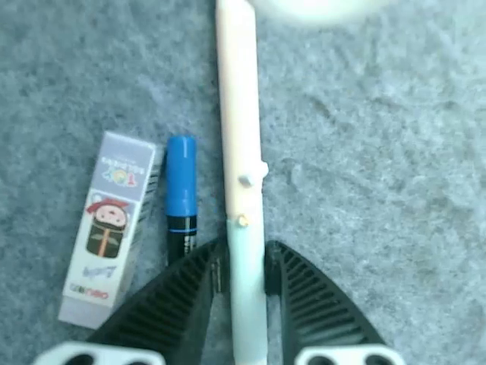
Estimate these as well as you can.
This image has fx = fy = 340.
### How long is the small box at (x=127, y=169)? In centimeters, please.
5.9 cm

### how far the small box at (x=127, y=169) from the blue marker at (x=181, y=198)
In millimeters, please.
19 mm

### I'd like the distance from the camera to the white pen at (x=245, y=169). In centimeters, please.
10.8 cm

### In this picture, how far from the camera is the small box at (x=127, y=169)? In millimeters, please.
101 mm

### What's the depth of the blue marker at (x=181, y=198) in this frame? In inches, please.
4.4 in

